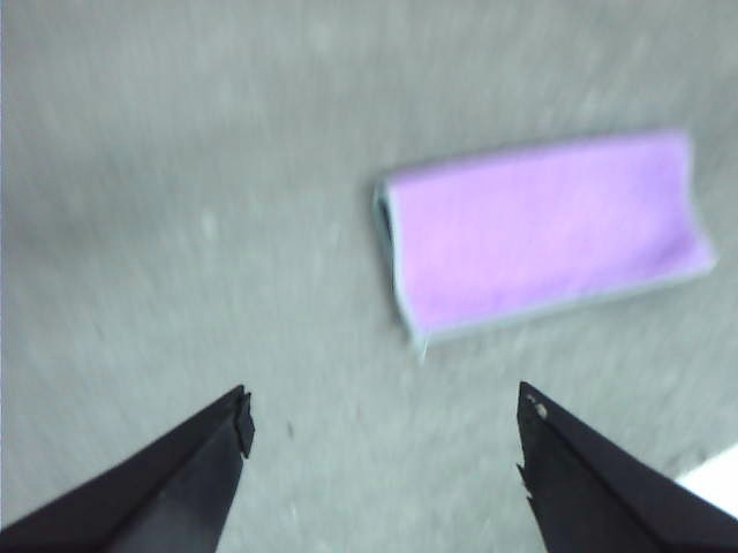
Comparing point (450,441) and point (115,437), the more distant object is point (450,441).
distance from point (177,369) to point (213,157) is roughly 130 mm
In this image, the depth of point (213,157) is roughly 323 mm.
From the lens, point (143,180) is about 311 mm away.
Measured from the camera, point (25,340) is 288 mm away.
The depth of point (121,143) is 309 mm.
A straight line from point (450,441) to point (115,437) would be 206 mm long.
